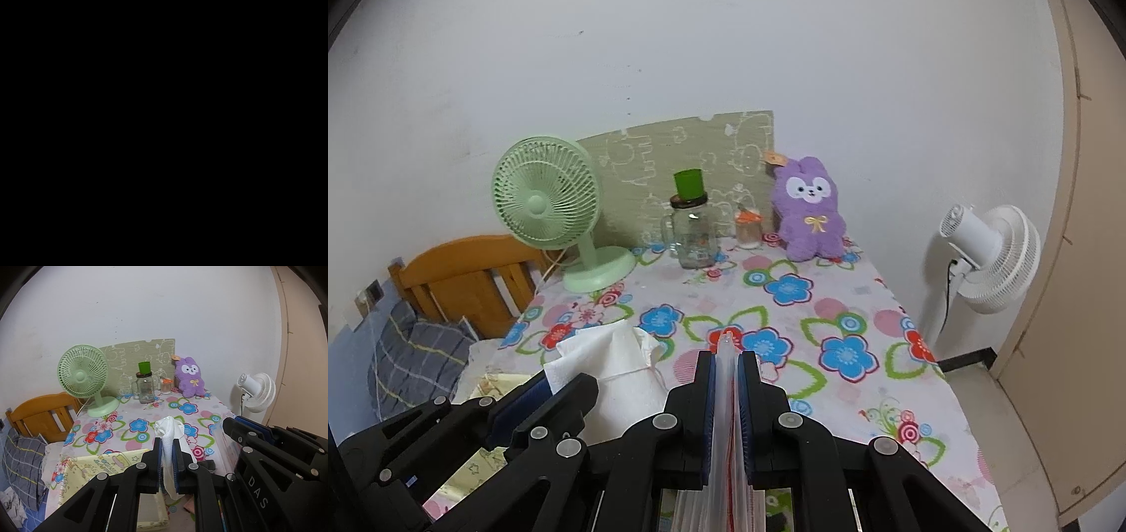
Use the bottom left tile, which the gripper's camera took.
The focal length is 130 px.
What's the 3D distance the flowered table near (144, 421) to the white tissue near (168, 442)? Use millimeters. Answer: ~370 mm.
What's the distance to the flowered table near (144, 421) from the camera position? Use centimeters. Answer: ~47.6 cm.
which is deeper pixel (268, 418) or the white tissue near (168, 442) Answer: Pixel (268, 418).
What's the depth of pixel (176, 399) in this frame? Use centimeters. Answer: ~60.5 cm.
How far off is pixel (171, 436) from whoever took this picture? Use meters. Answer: ~0.119 m.
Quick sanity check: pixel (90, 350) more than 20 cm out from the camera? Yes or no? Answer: Yes.
